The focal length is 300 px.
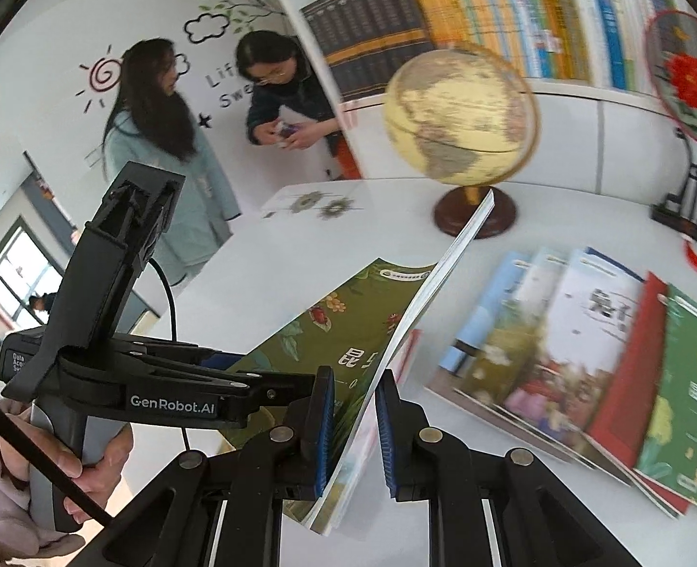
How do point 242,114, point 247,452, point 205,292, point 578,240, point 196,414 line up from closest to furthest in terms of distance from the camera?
point 247,452 < point 196,414 < point 578,240 < point 205,292 < point 242,114

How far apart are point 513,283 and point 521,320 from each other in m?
0.06

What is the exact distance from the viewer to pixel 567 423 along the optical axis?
0.18 m

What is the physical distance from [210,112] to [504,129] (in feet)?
5.27

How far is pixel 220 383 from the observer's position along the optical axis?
0.11m

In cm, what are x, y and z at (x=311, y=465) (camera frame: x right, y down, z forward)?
(-1.0, 4.7, 6.7)

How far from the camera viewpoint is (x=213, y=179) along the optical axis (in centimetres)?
92.6

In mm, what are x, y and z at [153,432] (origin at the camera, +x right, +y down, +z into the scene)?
(-309, 230, 354)

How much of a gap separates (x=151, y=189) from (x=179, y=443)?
1.232 ft

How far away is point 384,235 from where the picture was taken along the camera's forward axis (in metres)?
0.48

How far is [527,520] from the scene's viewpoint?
39 mm

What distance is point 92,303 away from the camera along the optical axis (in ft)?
0.29

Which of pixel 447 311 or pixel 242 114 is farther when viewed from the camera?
pixel 242 114

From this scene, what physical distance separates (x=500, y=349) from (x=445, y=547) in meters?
0.26

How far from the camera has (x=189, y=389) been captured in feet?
0.32

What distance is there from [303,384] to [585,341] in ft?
0.86

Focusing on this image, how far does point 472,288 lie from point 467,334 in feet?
0.24

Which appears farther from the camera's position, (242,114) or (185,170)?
(242,114)

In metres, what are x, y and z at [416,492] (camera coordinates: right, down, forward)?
(0.017, 0.053, 0.061)

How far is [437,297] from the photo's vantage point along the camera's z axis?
35.5 cm

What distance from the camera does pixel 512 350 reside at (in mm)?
257

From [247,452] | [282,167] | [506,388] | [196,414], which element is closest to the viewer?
[247,452]

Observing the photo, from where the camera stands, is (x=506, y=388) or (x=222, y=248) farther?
(x=222, y=248)
